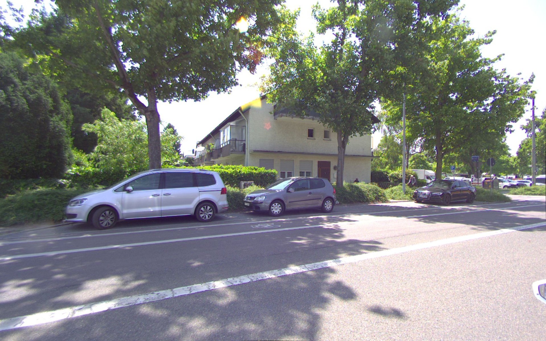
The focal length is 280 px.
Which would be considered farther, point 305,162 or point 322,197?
point 305,162

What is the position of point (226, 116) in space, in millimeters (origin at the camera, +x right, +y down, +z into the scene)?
(-4570, -5060, 26509)

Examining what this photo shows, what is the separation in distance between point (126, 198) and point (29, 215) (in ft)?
10.8

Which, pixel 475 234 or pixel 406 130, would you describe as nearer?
pixel 475 234

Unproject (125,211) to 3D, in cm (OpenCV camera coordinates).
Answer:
(-436, 110, 818)

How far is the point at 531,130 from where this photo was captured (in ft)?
107

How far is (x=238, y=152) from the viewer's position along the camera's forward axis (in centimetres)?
2320

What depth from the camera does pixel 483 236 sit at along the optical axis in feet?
21.9

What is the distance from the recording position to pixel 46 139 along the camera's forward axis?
40.3 ft

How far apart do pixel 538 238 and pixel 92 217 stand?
11.2m

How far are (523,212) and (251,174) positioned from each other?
13.1 meters

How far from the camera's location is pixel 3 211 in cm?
849

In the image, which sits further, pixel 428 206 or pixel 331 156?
pixel 331 156

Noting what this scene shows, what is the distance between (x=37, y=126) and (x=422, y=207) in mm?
18457

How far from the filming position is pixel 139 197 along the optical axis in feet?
27.3

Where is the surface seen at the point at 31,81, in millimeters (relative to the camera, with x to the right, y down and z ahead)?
(-10740, -3844, 12368)

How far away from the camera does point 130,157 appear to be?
15186 mm

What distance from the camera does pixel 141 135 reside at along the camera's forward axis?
53.9 ft

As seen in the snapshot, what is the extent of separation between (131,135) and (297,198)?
30.1 feet

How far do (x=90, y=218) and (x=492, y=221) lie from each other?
12.0m

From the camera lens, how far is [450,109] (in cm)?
1846

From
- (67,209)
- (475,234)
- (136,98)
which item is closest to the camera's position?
(475,234)

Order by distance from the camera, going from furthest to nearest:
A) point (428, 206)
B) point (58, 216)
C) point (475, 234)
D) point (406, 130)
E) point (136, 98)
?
1. point (406, 130)
2. point (428, 206)
3. point (136, 98)
4. point (58, 216)
5. point (475, 234)
